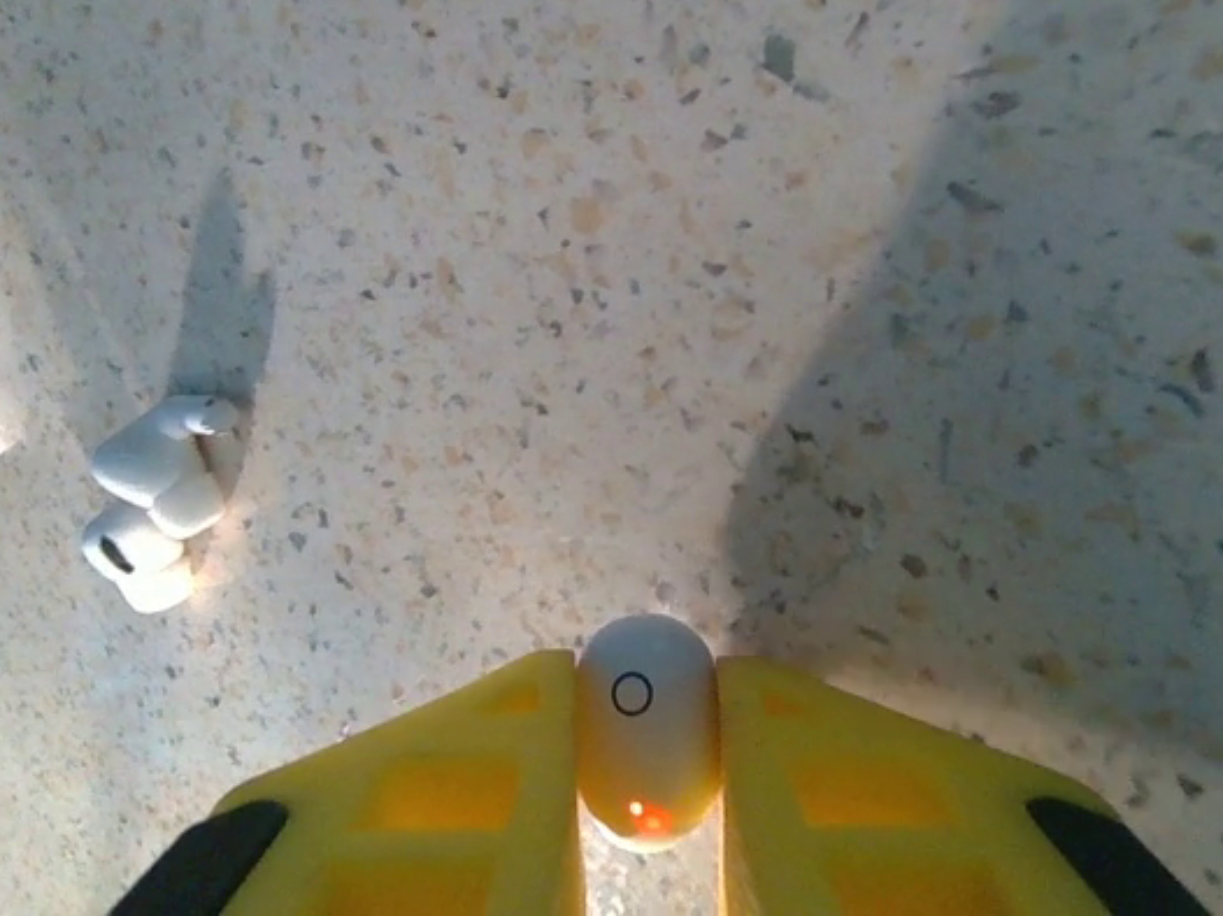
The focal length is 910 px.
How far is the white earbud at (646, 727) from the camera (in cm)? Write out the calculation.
Actual size ~ 2.2 cm
Endpoints: (642, 614), (652, 849)
Size in pixels = sqrt((652 - 642)**2 + (849 - 614)**2) = 235 px
Distance from the camera = focal length * actual size / size in pixels = 910 * 2.2 / 235 = 8.5 cm
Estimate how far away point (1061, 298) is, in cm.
7.1
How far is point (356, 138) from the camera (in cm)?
11.7
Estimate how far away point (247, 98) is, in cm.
12.9
